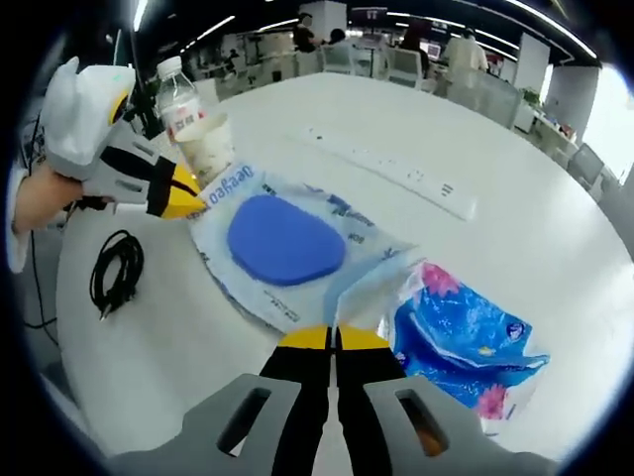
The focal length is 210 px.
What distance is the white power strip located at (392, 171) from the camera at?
Roughly 9.7 inches
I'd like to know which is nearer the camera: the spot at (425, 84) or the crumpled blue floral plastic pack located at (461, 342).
The crumpled blue floral plastic pack located at (461, 342)
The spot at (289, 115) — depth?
Roughly 14.9 inches
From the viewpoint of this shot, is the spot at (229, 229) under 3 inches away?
No
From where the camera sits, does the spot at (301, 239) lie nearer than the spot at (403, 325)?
No
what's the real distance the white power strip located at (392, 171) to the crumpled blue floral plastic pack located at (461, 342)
Roughly 8.1 inches
